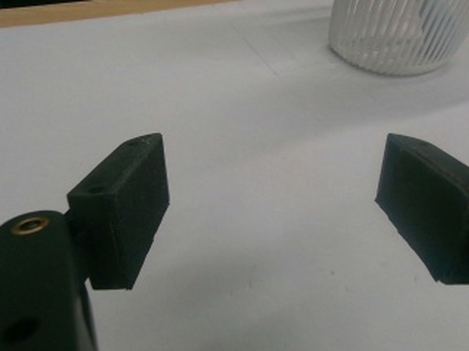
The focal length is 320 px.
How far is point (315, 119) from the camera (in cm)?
23.7
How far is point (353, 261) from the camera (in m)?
0.164
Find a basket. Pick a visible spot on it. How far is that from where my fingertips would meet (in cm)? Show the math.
Where the fingertips would meet: at (272, 162), depth ≈ 10.8 cm
Basket: at (406, 34), depth ≈ 25.2 cm
Forward = object depth - fingertip depth = 25.2 - 10.8 = 14.4 cm
Right of the fingertips ≈ 11.4 cm
Down from the fingertips ≈ -10.8 cm
Distance = √(forward² + right² + down²) = √(14.4² + 11.4² + (-10.8)²) = 21.3 cm
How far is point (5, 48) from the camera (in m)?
0.269
